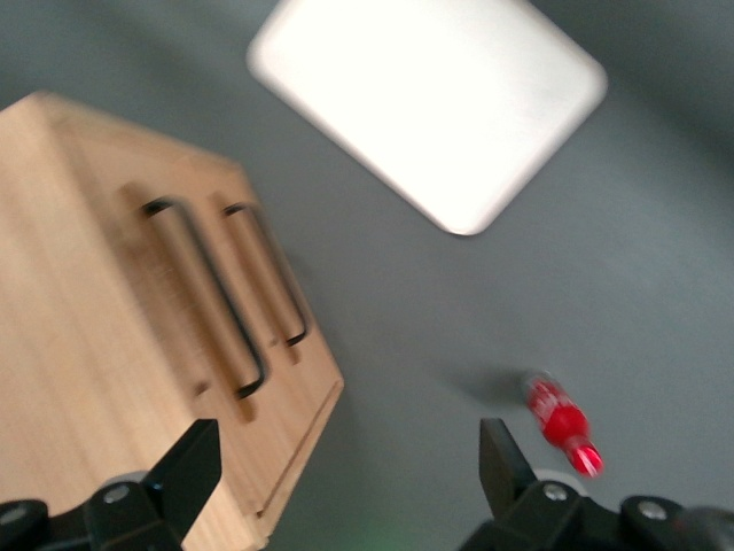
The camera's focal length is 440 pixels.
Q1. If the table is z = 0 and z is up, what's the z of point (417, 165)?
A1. 0 millimetres

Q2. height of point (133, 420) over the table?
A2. 337 millimetres

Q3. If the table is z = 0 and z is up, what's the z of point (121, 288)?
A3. 335 millimetres

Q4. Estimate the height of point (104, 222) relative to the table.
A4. 322 millimetres

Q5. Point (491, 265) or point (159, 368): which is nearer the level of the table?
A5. point (491, 265)

